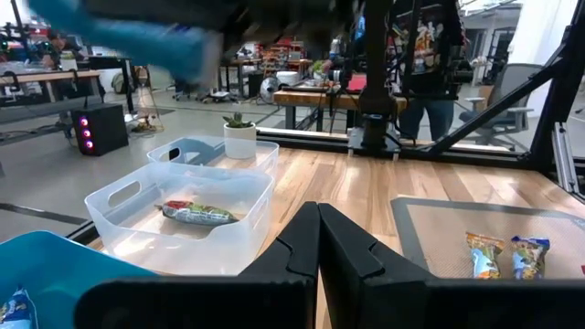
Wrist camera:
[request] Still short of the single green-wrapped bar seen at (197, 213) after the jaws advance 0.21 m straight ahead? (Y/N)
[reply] Y
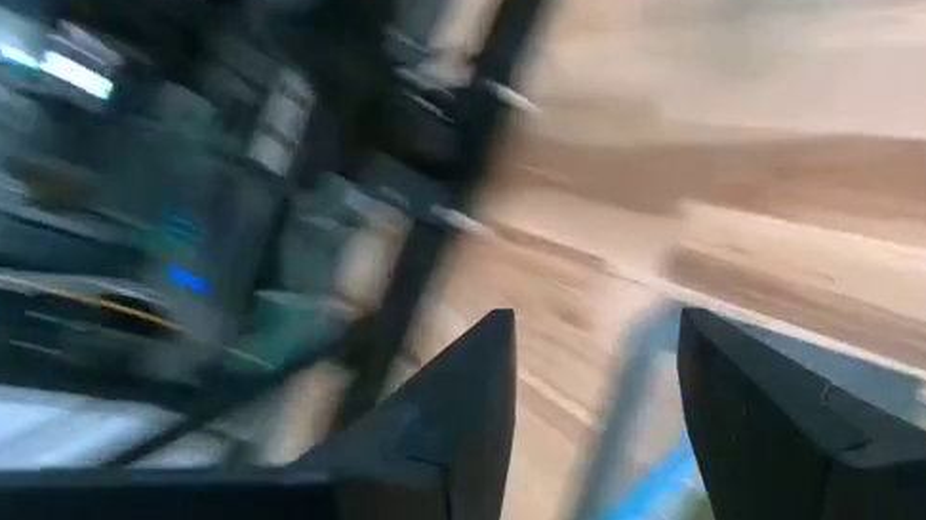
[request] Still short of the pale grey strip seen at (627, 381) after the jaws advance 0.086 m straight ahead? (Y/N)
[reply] Y
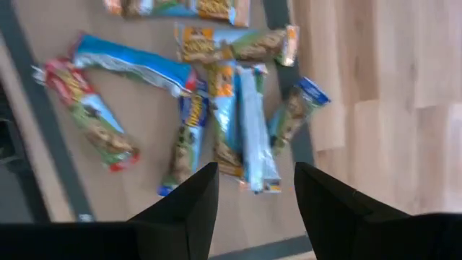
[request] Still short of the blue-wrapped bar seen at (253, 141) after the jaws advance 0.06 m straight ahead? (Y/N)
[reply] Y
